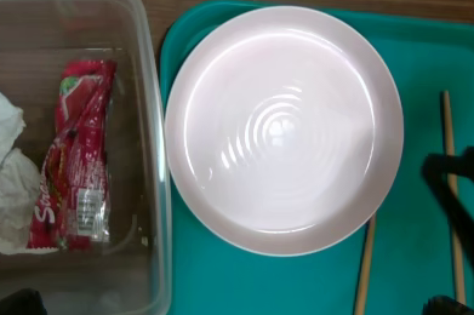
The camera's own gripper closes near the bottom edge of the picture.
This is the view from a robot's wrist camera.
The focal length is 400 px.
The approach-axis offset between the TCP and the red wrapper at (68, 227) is 148mm.
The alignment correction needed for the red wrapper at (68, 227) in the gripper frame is 111mm left and 76mm down.
